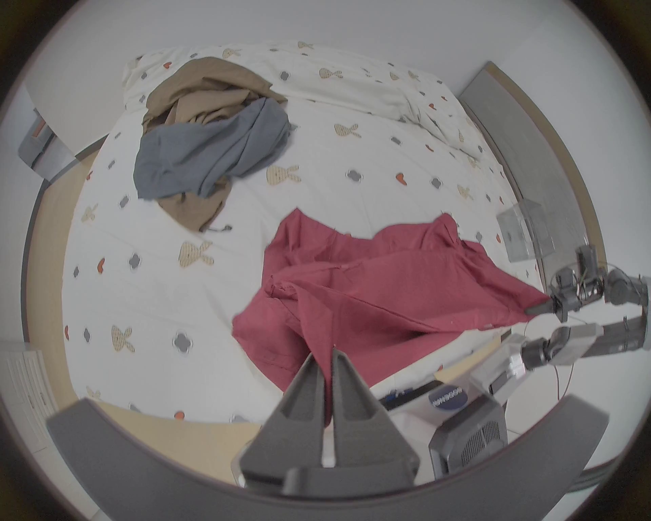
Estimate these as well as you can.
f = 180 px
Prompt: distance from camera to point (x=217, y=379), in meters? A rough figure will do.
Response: Point (x=217, y=379) sits about 0.26m away.

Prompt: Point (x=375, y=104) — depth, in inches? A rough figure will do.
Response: Estimated at 19in.

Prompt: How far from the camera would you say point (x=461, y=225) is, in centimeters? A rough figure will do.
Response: It's roughly 46cm from the lens.

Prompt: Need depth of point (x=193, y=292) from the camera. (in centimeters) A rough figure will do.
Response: Approximately 29cm.

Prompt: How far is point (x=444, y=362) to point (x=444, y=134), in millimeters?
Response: 800mm or so.

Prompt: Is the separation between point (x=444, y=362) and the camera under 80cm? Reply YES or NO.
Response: YES

